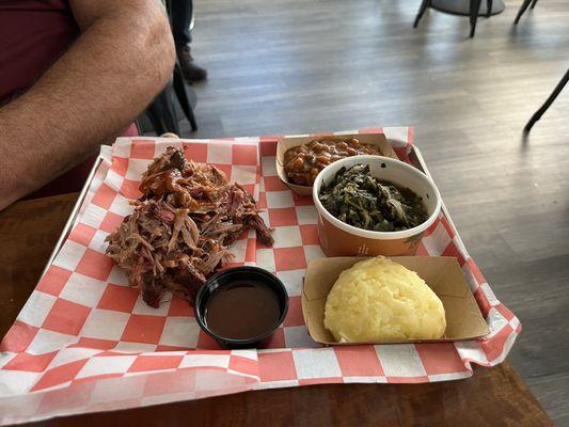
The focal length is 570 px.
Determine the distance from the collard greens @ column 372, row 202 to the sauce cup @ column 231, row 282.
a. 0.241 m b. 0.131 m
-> b.
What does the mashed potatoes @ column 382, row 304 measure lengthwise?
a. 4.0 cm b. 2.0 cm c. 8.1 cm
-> c.
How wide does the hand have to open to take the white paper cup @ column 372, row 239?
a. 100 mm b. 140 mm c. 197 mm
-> a.
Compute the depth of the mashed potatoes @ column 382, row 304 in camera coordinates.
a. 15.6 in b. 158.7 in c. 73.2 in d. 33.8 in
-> a.
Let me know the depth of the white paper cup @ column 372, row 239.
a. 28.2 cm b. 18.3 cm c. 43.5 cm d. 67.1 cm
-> c.
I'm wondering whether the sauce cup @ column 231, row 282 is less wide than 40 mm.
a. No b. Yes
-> a.
